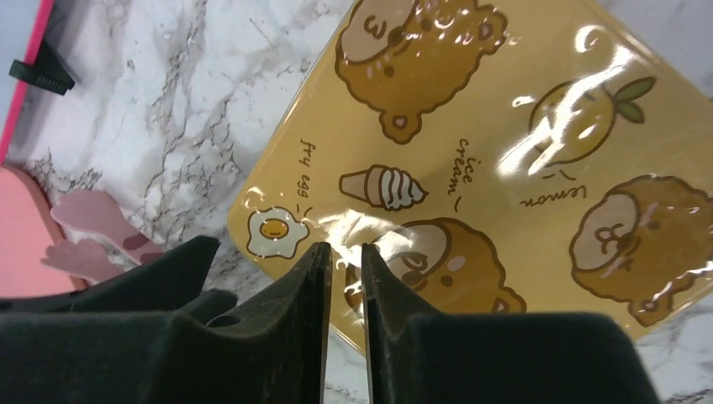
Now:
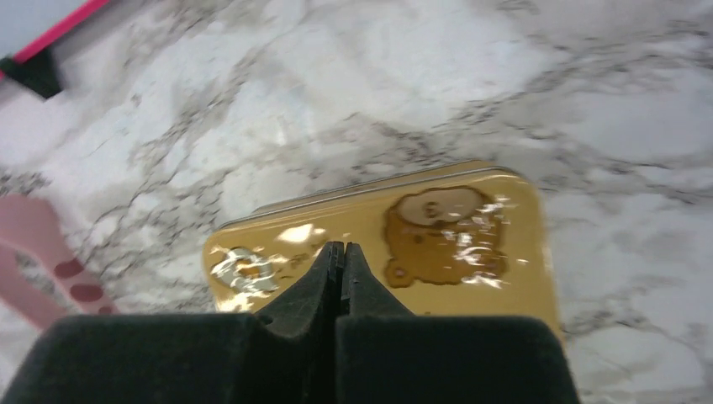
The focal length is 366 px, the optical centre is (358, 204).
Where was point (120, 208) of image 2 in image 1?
[157, 175]
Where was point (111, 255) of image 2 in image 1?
[167, 222]
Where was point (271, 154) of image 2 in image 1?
[256, 64]
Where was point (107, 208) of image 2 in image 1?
[148, 179]
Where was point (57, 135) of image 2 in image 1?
[90, 127]
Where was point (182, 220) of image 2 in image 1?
[208, 166]
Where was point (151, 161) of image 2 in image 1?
[164, 118]
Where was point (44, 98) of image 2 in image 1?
[63, 95]
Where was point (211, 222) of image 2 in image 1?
[231, 159]
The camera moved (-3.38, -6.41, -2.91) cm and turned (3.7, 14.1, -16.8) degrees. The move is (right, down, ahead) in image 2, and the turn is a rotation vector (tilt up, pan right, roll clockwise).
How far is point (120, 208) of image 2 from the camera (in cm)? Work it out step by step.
Match in image 1: (157, 175)
Lens distortion: small
With the camera's turn undone = (157, 175) rotated by (-3.7, -14.1, 16.8) degrees = (40, 114)
Shift in y = 114 - 208 = -94 px
Pixels from centre = 114 - 204 = -90 px
Depth = (focal length * move down - pixels from centre * move ahead) / shift = (366 * (-6.41) - (-90) * (-2.91)) / (-94) = (-2346.06 - 261.9) / (-94) = -2607.96 / (-94) = 27.7 cm
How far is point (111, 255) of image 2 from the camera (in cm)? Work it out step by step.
Match in image 1: (167, 222)
Lens distortion: small
With the camera's turn undone = (167, 222) rotated by (-3.7, -14.1, 16.8) degrees = (34, 170)
Shift in y = 170 - 255 = -85 px
Pixels from centre = 170 - 204 = -34 px
Depth = (focal length * move down - pixels from centre * move ahead) / shift = (366 * (-6.41) - (-34) * (-2.91)) / (-85) = (-2346.06 - 98.94) / (-85) = -2445 / (-85) = 28.8 cm
